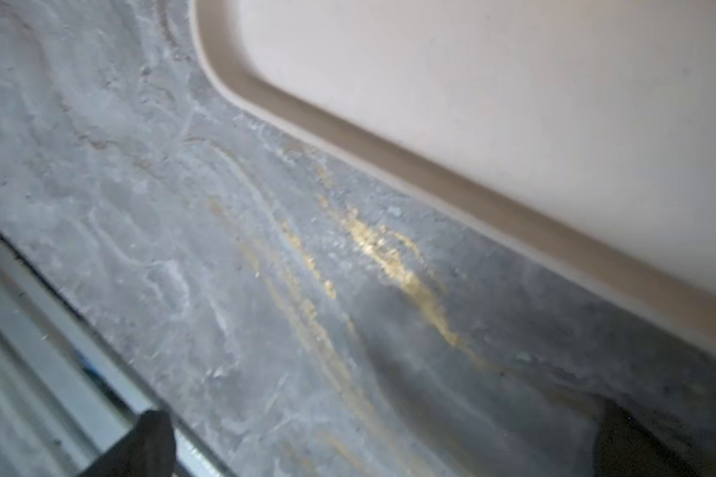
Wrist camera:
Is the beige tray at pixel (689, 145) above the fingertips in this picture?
yes
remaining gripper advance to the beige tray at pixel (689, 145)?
2.4 cm
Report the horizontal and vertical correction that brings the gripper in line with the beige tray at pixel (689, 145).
6.7 cm right / 5.4 cm up
